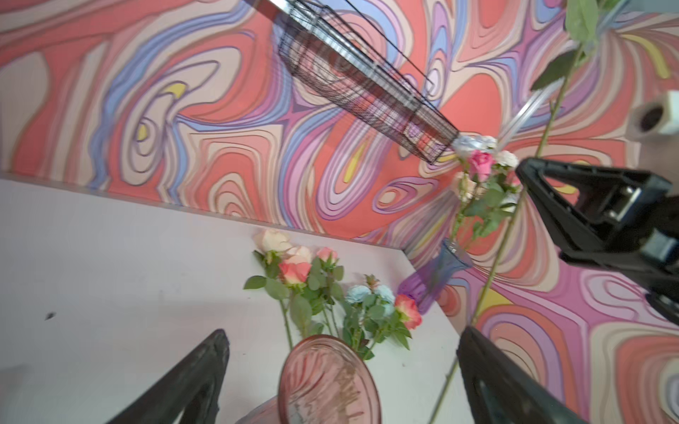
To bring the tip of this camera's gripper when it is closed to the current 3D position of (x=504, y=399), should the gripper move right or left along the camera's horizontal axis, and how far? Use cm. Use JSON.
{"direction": "right", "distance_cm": 4.8}

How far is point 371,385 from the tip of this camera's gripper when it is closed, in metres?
0.18

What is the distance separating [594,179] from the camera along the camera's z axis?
0.19 metres

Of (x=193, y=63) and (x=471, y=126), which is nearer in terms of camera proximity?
(x=193, y=63)

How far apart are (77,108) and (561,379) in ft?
3.90

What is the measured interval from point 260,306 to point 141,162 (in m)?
0.37

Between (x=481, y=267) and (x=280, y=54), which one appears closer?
(x=280, y=54)

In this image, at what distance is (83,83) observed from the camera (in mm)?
394

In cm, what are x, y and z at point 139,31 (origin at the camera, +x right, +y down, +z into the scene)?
(-33.0, -26.9, 38.6)

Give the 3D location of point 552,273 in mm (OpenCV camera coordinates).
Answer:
(591, 171, 665)

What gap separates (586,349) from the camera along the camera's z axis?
1.923 ft

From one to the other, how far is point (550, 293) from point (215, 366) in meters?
0.86

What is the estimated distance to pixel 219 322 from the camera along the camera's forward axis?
40.6 centimetres

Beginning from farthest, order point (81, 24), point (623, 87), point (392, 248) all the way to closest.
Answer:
point (392, 248) → point (623, 87) → point (81, 24)

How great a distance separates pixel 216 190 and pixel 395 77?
0.52 metres

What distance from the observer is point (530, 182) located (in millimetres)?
204

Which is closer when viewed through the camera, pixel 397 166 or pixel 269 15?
pixel 269 15

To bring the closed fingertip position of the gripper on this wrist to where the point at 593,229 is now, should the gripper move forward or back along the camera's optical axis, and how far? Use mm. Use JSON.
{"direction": "forward", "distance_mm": 89}

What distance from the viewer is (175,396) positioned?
0.215 ft

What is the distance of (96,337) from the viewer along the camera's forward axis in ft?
1.02

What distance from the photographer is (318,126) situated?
1.958 feet

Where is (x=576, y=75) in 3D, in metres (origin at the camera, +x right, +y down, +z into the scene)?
(0.711, -0.377, 0.716)

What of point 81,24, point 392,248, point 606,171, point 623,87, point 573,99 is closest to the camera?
point 606,171

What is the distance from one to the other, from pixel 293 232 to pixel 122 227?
0.37 meters

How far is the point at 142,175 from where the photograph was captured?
0.51 m

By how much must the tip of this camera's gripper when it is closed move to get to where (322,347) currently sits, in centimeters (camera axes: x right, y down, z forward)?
(-1.8, 7.9, 14.3)

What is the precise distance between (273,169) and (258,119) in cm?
12.3
